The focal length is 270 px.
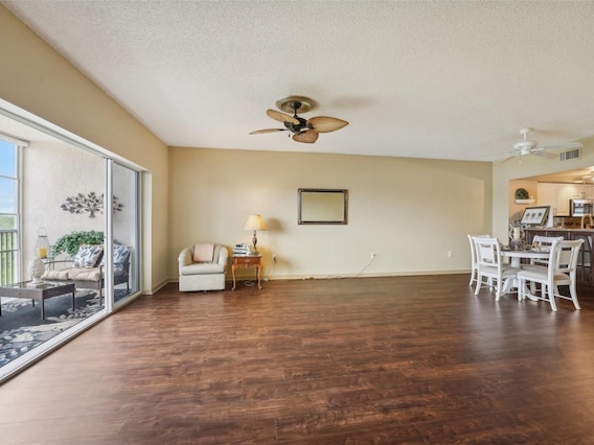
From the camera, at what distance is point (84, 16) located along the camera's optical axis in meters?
1.93

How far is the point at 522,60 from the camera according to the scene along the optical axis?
7.62 feet

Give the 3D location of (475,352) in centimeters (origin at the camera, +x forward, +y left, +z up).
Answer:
(243, -162, -118)

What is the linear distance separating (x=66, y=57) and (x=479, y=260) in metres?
5.89

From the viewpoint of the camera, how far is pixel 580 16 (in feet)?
5.92

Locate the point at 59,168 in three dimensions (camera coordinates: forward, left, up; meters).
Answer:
(4.26, 3.61, 0.82)

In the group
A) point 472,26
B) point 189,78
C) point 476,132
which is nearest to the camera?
point 472,26

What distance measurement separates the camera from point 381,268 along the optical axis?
5.94 m

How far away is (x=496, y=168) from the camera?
6248 millimetres

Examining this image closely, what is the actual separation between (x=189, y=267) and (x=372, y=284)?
330 cm

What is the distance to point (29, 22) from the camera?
202cm

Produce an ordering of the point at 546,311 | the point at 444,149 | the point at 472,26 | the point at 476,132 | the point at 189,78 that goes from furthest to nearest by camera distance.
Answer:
the point at 444,149, the point at 476,132, the point at 546,311, the point at 189,78, the point at 472,26

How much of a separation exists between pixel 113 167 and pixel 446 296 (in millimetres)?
5209

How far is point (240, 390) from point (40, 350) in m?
1.95

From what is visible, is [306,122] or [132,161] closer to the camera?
[306,122]

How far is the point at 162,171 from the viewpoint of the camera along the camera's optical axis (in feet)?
16.6

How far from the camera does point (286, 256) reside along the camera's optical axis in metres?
5.63

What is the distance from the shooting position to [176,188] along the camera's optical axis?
539 centimetres

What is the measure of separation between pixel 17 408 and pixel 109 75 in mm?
2777

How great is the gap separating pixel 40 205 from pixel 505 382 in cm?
610

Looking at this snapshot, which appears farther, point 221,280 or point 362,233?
point 362,233

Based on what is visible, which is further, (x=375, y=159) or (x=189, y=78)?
(x=375, y=159)

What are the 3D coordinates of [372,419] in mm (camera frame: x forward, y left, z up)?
(1622, -457, -1180)
